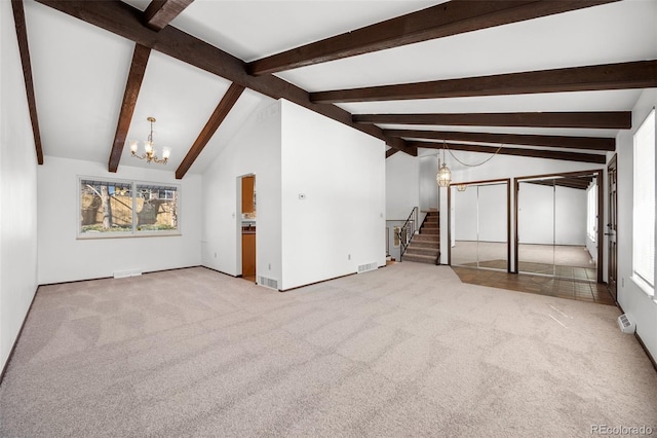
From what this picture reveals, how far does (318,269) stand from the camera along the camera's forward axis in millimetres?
5586

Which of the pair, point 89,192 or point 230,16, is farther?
point 89,192

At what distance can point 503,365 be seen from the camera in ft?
8.05

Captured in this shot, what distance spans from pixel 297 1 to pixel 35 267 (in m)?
6.30

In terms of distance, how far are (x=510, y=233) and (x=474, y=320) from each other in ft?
13.1

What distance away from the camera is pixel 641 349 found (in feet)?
9.09

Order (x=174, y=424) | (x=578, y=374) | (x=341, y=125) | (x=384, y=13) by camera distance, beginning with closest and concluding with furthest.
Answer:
(x=174, y=424), (x=578, y=374), (x=384, y=13), (x=341, y=125)

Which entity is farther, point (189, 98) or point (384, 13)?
point (189, 98)

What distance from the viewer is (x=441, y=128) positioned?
646 centimetres

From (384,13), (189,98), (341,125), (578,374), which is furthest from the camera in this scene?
(341,125)

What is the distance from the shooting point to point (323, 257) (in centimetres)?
571

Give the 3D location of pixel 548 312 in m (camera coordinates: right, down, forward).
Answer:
(3.07, 1.30, 3.86)

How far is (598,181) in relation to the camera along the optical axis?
563cm

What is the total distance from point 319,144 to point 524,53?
3539mm

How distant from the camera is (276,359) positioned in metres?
2.58

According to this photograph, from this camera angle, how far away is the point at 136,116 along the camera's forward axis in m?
5.03

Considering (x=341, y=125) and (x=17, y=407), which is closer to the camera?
(x=17, y=407)

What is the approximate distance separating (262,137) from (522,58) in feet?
13.7

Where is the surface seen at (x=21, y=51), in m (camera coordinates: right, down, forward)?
(-3.62, -1.96, 3.25)

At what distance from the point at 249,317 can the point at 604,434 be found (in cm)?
339

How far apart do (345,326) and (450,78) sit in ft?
11.4

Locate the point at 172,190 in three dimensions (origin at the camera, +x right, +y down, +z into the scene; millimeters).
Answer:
(-4192, -761, 7449)

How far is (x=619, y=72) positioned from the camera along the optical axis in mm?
2668
